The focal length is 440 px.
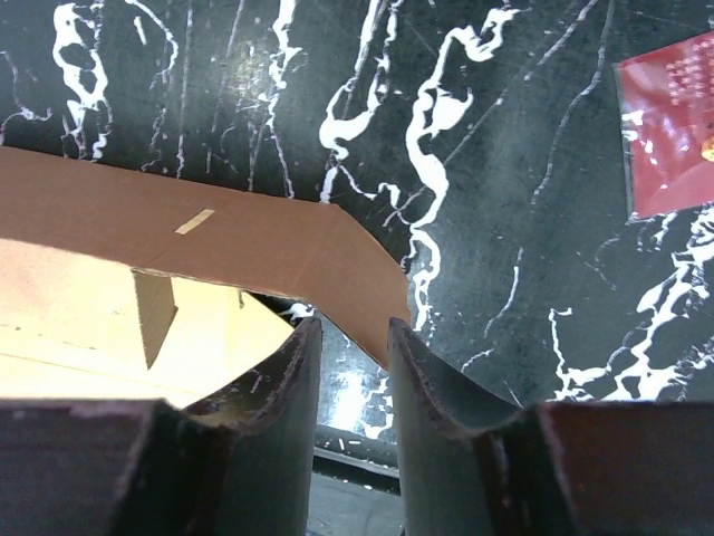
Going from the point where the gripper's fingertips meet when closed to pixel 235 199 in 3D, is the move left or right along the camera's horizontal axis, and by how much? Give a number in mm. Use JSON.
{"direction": "left", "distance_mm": 57}

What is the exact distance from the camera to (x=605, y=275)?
21.5cm

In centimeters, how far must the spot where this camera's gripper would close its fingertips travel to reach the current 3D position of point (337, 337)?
10.4

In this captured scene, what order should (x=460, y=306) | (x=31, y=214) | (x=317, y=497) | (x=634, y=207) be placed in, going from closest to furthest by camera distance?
(x=31, y=214), (x=634, y=207), (x=460, y=306), (x=317, y=497)

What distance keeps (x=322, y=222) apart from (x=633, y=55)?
0.472ft

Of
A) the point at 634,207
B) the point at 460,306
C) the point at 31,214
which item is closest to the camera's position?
the point at 31,214

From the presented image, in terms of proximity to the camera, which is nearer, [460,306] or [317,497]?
[460,306]

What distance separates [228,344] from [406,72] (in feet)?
0.59

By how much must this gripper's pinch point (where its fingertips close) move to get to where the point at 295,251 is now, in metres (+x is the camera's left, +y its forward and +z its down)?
(0.023, 0.016, -0.027)

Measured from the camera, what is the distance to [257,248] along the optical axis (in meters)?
0.16

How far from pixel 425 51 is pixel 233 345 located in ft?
0.62

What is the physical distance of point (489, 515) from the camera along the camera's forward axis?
0.159 feet

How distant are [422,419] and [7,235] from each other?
0.15 m

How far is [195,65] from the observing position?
197 mm

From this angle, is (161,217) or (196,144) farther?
(196,144)

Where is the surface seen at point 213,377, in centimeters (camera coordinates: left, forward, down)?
(9.3, 27.5, 6.6)

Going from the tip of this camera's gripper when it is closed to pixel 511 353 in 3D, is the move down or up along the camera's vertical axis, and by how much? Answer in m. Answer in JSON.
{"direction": "down", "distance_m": 0.025}

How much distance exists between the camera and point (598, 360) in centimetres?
23.6

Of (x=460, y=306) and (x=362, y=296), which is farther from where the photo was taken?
(x=460, y=306)

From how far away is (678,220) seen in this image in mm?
199

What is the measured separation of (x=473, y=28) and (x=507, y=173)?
6.3cm

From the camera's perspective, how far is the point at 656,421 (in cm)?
3.3

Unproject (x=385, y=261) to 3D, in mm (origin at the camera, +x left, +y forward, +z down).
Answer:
(-12, 213, -5)

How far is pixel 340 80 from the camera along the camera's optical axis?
19.3 centimetres

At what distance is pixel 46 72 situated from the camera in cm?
20.7

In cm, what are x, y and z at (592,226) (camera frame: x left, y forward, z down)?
(-11.0, 20.6, -2.2)

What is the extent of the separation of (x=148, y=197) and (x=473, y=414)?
0.17 m
